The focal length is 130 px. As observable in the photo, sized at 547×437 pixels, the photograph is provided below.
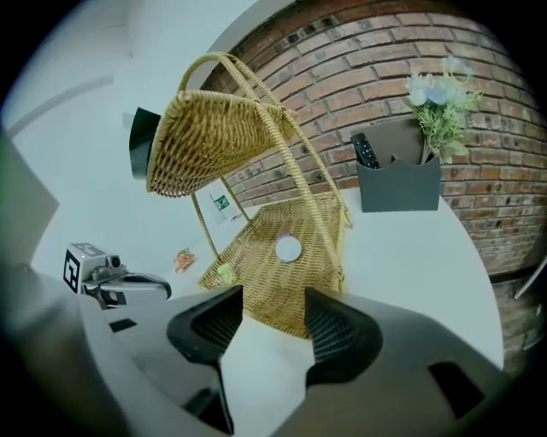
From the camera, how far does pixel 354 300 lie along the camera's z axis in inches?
2.61

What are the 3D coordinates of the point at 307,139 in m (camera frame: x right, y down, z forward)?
(0.041, -0.103, 0.140)

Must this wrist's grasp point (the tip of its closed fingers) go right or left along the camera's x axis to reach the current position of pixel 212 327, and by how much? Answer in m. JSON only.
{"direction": "left", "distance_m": 0.026}

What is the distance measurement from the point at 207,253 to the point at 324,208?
400 millimetres

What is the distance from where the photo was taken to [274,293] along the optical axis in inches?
6.43

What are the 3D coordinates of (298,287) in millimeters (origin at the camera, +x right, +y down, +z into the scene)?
(33, 85, 158)

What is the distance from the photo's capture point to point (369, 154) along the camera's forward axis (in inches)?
8.09

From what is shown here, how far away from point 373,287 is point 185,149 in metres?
0.24

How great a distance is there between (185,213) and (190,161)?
74.5 cm

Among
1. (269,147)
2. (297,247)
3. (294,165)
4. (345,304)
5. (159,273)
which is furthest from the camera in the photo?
(159,273)

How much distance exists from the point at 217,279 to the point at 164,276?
69.2 centimetres

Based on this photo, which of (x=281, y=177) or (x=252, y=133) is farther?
(x=281, y=177)

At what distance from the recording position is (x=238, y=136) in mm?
83

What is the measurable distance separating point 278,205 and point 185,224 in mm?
639

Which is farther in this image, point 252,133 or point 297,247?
point 297,247

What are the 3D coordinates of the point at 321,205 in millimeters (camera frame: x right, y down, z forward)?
(104, -38, 269)

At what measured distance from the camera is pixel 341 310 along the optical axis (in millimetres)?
56

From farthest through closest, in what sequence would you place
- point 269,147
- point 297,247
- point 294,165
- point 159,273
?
point 159,273, point 297,247, point 269,147, point 294,165

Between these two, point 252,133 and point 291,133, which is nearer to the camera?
point 252,133

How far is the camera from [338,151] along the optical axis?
401 millimetres

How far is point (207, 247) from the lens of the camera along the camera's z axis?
0.46 metres

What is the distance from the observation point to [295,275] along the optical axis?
0.579 ft

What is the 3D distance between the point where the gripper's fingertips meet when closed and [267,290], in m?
0.08

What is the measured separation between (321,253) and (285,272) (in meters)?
0.06

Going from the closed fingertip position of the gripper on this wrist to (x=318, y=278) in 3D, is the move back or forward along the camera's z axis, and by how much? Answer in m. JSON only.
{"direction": "forward", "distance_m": 0.049}

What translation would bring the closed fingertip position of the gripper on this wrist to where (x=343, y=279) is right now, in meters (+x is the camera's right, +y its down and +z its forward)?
(0.076, 0.003, 0.007)

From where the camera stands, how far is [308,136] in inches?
16.48
